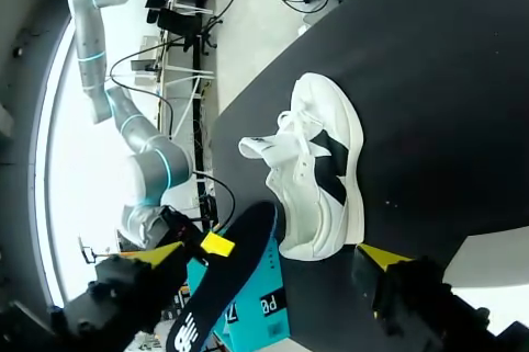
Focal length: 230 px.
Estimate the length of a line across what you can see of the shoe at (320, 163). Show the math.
Physical size ≈ 14.9 cm
Endpoints: (266, 185), (361, 147)
Apparent size = √((361 − 266)² + (185 − 147)²) = 102 px
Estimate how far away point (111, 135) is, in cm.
273.1
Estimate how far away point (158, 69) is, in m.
2.953
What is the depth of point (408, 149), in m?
0.261
